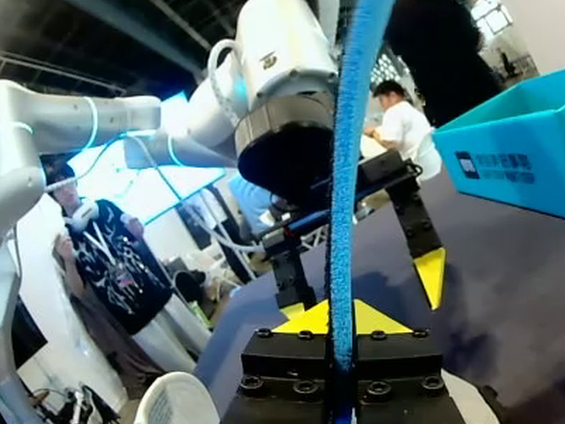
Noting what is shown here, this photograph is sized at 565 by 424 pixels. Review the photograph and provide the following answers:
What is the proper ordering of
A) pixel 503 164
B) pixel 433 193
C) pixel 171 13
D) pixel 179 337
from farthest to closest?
pixel 171 13 > pixel 179 337 > pixel 433 193 > pixel 503 164

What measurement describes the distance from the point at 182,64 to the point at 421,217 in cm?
669.1

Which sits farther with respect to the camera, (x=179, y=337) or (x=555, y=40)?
(x=555, y=40)

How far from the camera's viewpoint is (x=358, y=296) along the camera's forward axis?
443mm

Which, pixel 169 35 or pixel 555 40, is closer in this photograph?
pixel 555 40

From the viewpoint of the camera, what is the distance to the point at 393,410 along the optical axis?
5.6 centimetres

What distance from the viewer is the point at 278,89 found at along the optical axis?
0.238 m

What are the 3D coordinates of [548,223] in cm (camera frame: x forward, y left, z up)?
(26.1, -32.8, -2.1)

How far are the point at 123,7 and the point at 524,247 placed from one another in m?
5.700

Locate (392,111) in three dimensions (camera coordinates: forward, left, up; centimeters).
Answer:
(198.6, -79.2, 74.0)

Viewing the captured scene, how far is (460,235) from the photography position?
0.398 meters

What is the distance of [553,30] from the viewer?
275.6 centimetres

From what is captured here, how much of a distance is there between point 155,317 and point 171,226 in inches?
129.00

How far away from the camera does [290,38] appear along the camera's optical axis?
0.817ft

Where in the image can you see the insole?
(361, 100)

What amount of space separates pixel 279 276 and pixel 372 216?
60.8 centimetres

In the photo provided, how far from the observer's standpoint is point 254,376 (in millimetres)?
74

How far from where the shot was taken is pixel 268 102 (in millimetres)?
174
